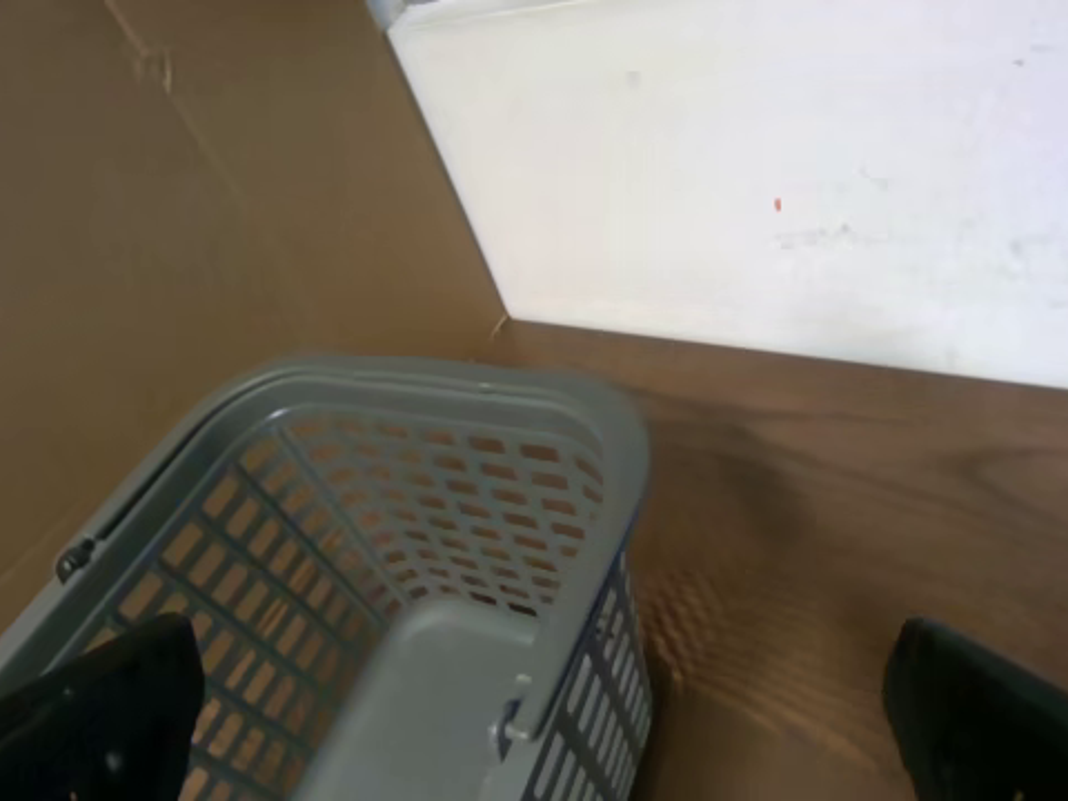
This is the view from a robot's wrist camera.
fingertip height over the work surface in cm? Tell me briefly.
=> The drop is 43.6 cm.
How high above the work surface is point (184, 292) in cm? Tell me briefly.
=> It's 29.5 cm up.
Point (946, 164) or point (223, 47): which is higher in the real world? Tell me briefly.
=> It's point (223, 47).
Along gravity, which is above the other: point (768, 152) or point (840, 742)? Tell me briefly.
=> It's point (768, 152).
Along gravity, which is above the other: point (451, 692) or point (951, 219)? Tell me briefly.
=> Point (951, 219) is higher.
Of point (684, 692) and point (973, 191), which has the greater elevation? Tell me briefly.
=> Point (973, 191) is higher.
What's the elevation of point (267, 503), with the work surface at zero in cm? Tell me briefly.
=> It's 21.2 cm up.
